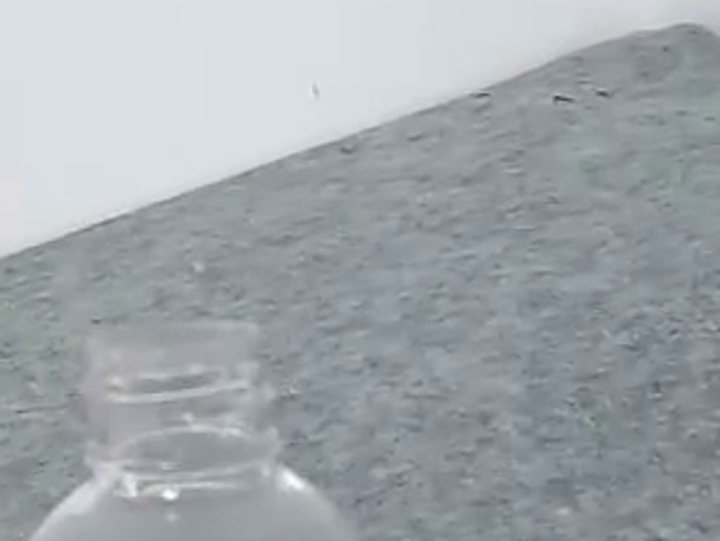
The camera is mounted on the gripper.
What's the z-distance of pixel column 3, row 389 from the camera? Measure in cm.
37.5 cm
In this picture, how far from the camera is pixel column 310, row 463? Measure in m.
0.329 m
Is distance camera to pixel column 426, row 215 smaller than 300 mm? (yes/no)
no
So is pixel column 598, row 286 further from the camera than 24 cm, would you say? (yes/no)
yes
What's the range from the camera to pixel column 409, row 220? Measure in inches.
17.5 in
